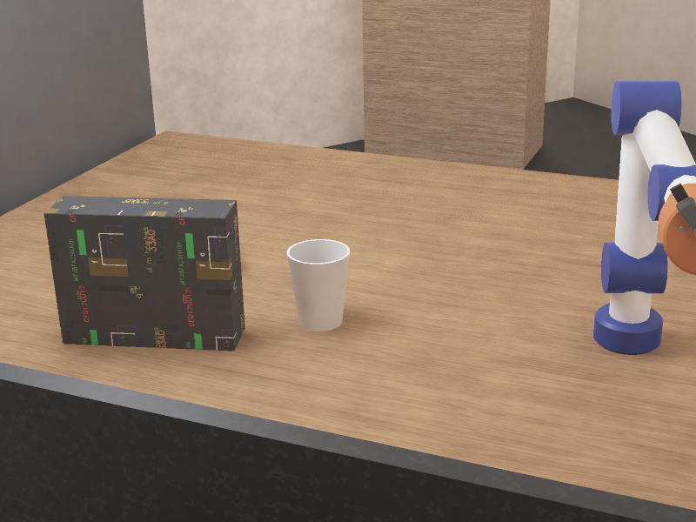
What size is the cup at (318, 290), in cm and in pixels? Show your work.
True size ≈ 11.6 cm
Opposite edges: (318, 239), (318, 331)
Apparent size = 331 − 239 = 92 px
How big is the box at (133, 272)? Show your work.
True size ≈ 22.3 cm
Opposite edges: (52, 271), (241, 275)
Apparent size = √((241 − 52)² + (275 − 271)²) = 189 px
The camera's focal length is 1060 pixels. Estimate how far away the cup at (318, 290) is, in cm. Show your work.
Distance = focal length × true size / apparent size = 1060 × 11.6 / 92 = 133.7 cm
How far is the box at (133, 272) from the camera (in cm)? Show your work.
Distance = focal length × true size / apparent size = 1060 × 22.3 / 189 = 125.1 cm
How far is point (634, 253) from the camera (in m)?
1.211
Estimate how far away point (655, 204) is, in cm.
112.3
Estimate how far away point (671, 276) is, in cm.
144.4
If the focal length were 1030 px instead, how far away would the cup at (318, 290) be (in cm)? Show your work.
Distance = focal length × true size / apparent size = 1030 × 11.6 / 92 = 129.9 cm
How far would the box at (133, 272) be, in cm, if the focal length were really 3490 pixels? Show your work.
Distance = focal length × true size / apparent size = 3490 × 22.3 / 189 = 411.8 cm
